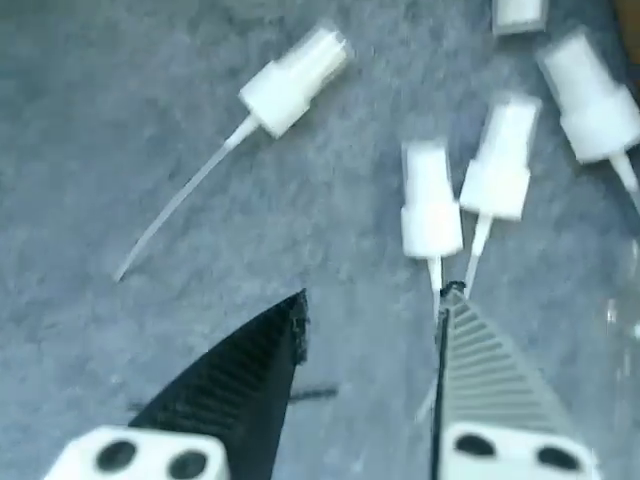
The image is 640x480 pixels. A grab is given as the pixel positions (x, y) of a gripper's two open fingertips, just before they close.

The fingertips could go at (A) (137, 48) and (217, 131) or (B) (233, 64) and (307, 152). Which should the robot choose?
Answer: B

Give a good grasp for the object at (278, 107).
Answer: [[258, 37], [338, 119]]

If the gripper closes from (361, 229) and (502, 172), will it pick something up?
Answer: No

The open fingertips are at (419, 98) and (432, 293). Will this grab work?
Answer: Yes

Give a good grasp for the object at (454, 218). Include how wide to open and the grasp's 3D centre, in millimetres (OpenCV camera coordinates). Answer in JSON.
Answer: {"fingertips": [[427, 271], [431, 126]], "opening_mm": 60, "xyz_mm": [45, -15, 185]}

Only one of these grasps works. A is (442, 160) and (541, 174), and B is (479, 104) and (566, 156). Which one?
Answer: A

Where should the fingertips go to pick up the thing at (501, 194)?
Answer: [[437, 176], [538, 186]]

